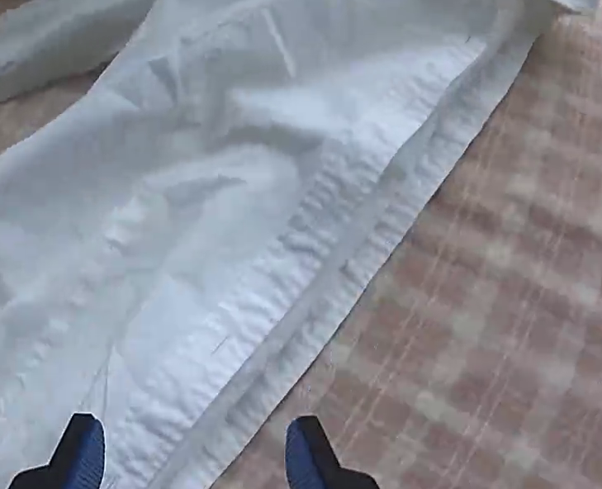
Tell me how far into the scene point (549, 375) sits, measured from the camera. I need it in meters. 0.175 m
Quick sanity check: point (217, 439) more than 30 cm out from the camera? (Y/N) N
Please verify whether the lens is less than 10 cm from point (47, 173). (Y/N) N
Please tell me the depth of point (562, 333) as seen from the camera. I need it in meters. 0.182 m
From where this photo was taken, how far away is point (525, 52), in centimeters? 25.6 cm
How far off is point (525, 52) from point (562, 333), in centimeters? 16.2 cm
